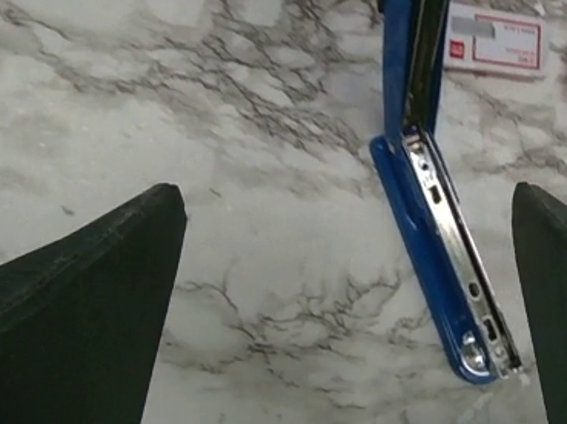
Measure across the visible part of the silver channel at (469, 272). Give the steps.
Real span: about 14.1 cm
Edges: (415, 132), (509, 374)
Span in the image = sqrt((509 - 415)^2 + (374 - 132)^2) = 260 px
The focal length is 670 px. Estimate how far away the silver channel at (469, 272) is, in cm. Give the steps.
Distance from the camera = focal length * real span / span in the image = 670 * 14.1 / 260 = 36.3 cm
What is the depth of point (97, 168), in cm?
32.3
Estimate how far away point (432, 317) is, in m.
0.374
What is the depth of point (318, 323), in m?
0.353
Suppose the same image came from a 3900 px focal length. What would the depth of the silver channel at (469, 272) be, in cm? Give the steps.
Distance from the camera = focal length * real span / span in the image = 3900 * 14.1 / 260 = 211.5 cm
